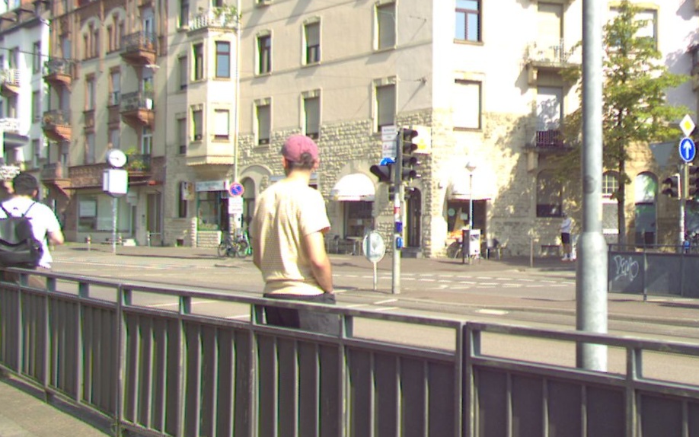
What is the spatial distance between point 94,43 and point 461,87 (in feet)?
104

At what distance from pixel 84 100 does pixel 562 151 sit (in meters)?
35.9

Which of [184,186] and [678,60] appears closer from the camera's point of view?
[678,60]

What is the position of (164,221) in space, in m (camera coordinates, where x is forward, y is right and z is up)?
(45.98, -10.20, -0.18)

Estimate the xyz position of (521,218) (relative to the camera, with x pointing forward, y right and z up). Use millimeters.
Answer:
(30857, 7136, 7)

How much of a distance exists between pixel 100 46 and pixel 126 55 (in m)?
5.99

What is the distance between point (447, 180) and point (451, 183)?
1.42 feet

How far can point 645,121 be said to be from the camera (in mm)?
27478

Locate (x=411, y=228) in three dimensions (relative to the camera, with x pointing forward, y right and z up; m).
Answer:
(31.69, 2.65, -0.37)

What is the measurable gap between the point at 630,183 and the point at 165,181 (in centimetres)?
2817

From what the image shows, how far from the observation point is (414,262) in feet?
96.8

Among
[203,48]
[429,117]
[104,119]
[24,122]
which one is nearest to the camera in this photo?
[429,117]

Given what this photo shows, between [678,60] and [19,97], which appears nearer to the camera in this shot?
[678,60]

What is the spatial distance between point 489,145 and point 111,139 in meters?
29.5

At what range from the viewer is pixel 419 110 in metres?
30.7

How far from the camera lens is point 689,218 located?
31.0m

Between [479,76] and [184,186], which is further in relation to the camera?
[184,186]

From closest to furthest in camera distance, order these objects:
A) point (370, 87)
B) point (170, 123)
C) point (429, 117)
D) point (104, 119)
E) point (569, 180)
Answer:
point (569, 180), point (429, 117), point (370, 87), point (170, 123), point (104, 119)

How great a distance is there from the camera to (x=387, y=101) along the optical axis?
107 ft

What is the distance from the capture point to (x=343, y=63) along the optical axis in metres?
34.5

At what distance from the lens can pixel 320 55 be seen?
117 ft

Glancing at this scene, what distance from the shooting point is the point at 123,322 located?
12.1m

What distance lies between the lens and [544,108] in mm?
31223
